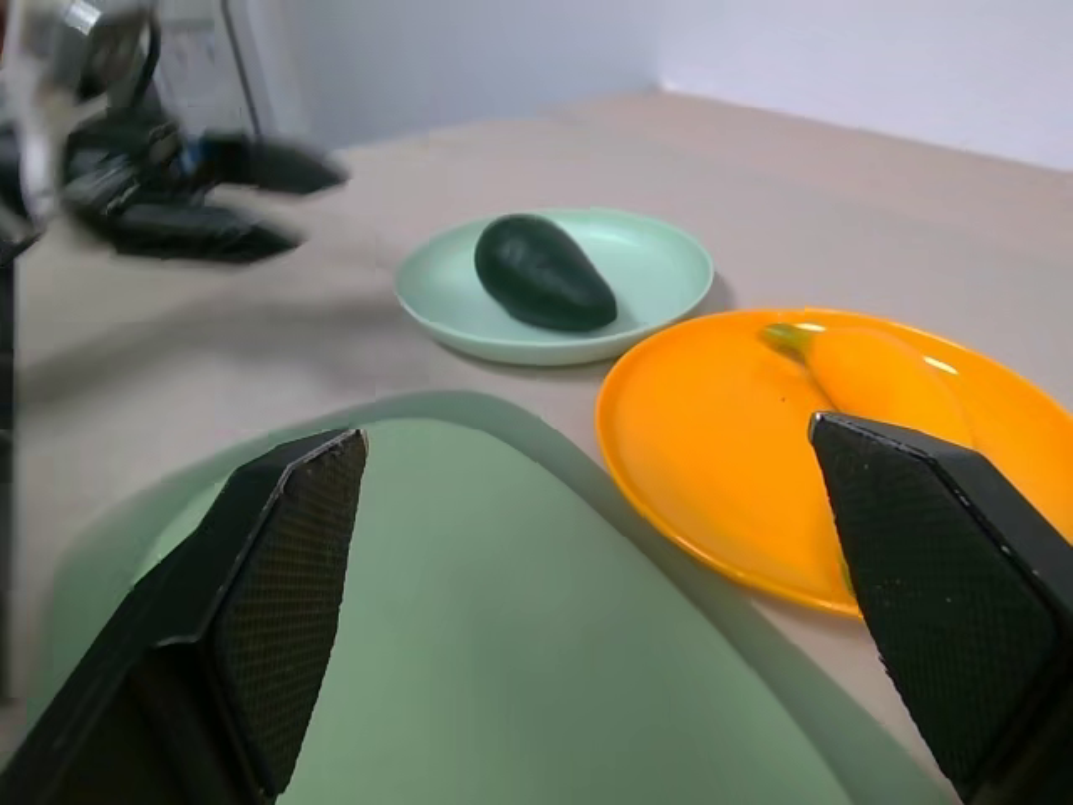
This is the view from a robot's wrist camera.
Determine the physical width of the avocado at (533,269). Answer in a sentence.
From the image, the width of the avocado at (533,269) is estimated at 5.4 centimetres.

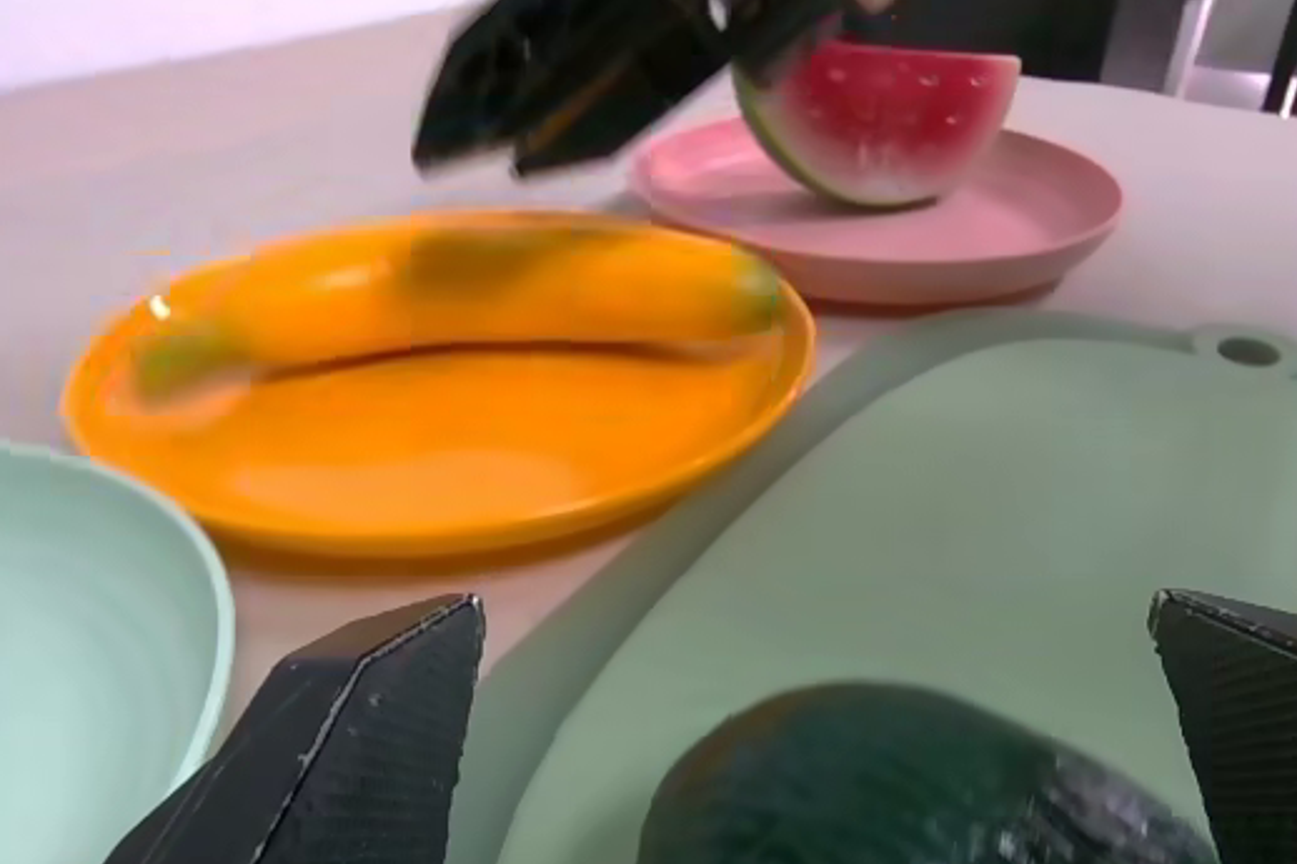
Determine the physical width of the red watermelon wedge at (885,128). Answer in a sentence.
From the image, the width of the red watermelon wedge at (885,128) is estimated at 5.8 centimetres.

